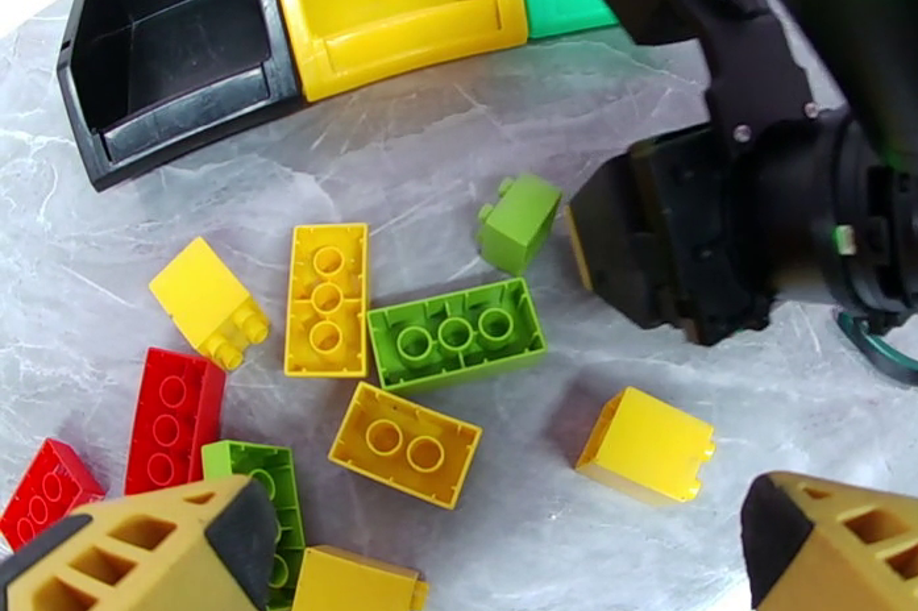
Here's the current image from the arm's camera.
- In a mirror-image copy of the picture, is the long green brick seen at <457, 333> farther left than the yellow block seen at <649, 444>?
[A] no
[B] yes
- A
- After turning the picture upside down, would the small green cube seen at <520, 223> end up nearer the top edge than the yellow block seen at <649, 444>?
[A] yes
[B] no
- B
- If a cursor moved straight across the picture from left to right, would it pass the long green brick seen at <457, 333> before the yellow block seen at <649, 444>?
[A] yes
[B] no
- A
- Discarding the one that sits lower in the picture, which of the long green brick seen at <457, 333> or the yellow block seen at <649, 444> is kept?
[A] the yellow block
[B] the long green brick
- B
